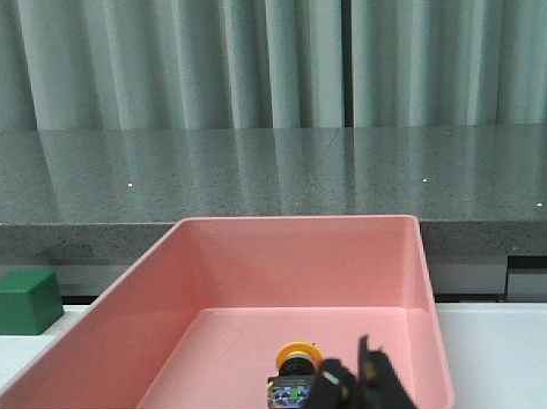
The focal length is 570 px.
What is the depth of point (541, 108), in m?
1.140
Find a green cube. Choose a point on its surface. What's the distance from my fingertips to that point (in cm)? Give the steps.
Where the fingertips would meet: pixel (359, 400), depth ≈ 11.7 cm
Green cube: pixel (22, 300), depth ≈ 55.5 cm
Forward = object depth − fingertip depth = 55.5 − 11.7 = 43.8 cm
Right of the fingertips ≈ -31.4 cm
Down from the fingertips ≈ 2.3 cm
Total distance = √(forward² + right² + down²) = √(43.8² + (-31.4)² + 2.3²) = 53.9 cm
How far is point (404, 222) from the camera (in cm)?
56.1
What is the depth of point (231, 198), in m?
0.672
